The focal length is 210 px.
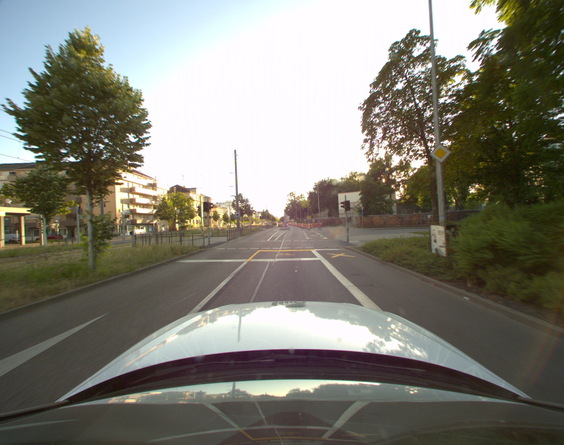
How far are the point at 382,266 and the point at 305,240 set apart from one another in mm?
10782

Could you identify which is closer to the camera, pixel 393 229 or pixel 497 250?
pixel 497 250

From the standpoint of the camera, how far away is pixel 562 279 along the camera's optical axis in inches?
126

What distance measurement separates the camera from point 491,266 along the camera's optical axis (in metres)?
4.21

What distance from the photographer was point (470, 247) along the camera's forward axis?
4.48m

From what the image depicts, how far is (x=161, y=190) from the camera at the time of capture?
66964mm

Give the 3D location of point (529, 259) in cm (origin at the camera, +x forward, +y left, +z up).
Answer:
(365, -422, -66)

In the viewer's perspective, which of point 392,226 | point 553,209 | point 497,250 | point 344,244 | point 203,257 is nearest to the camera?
point 497,250

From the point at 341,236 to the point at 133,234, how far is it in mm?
17065

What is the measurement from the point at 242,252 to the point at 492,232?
31.5 ft

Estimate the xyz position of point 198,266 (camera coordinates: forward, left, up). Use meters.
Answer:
(7.63, 3.17, -1.61)

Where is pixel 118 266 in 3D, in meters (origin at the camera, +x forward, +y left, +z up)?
(6.99, 5.55, -1.48)

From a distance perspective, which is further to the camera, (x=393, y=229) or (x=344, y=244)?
(x=393, y=229)

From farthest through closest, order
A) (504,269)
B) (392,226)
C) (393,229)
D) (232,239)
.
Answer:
(392,226)
(393,229)
(232,239)
(504,269)

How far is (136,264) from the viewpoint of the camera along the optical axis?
24.2 feet

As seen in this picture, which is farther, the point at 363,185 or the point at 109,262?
the point at 363,185

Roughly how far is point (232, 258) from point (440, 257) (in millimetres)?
7531

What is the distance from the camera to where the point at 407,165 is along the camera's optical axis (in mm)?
10179

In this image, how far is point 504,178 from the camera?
1424cm

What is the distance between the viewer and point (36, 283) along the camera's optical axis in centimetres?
505

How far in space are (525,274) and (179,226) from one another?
88.3m

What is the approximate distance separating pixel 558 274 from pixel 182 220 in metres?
81.6

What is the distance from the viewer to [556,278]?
10.5ft
